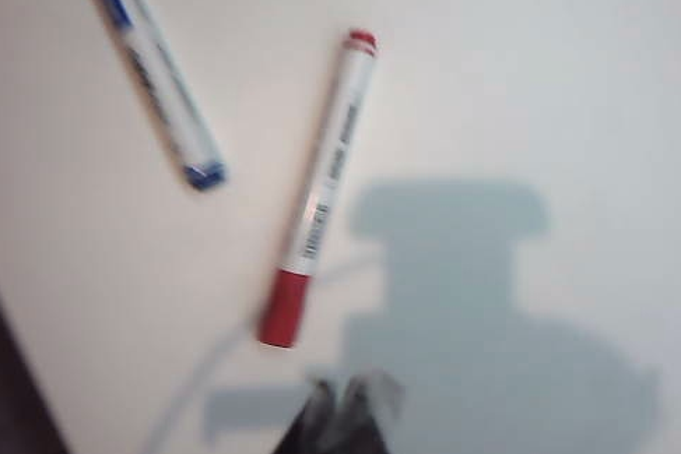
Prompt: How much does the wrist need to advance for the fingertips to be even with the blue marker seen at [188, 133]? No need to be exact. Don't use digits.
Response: seven inches

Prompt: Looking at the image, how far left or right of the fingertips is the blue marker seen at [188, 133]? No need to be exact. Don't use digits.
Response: four inches left

